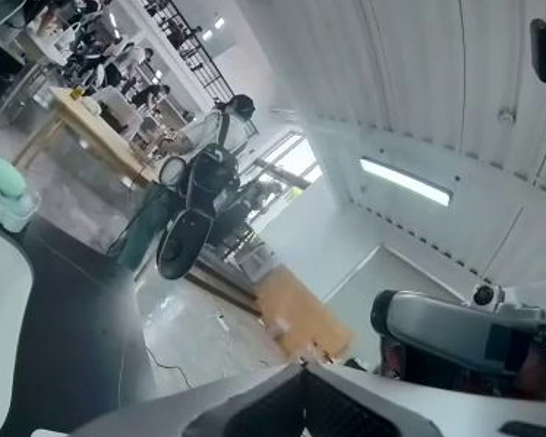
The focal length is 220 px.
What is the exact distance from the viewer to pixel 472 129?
1.374m

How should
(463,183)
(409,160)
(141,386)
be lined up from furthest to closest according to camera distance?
(409,160) → (463,183) → (141,386)

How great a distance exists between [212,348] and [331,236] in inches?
117.46

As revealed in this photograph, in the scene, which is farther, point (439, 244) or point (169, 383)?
point (439, 244)

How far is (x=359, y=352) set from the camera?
9.032 ft

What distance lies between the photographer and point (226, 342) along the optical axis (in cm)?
203.5

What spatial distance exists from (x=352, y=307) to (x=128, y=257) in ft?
10.422

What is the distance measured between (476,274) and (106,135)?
432.5 cm

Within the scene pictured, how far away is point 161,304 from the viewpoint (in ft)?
5.727

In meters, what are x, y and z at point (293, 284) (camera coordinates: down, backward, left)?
(1.127, -3.655, -0.342)

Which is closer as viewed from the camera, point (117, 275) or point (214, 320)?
point (117, 275)

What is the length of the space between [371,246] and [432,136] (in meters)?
2.208

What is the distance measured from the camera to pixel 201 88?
6774 millimetres

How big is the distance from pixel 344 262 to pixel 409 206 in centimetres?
144.2

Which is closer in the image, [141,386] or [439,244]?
[141,386]

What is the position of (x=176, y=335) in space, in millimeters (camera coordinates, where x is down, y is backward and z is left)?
(906, -1557, 793)

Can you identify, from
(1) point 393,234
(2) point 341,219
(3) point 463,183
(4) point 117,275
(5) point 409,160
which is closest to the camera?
(4) point 117,275

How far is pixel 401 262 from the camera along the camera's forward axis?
3221 mm

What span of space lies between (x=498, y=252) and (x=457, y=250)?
67.6 cm

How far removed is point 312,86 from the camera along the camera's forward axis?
2741mm

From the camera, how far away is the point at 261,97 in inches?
301.65

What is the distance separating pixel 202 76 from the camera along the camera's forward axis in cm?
672.9

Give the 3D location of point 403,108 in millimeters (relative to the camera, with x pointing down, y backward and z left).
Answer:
(-1112, -1869, -1227)
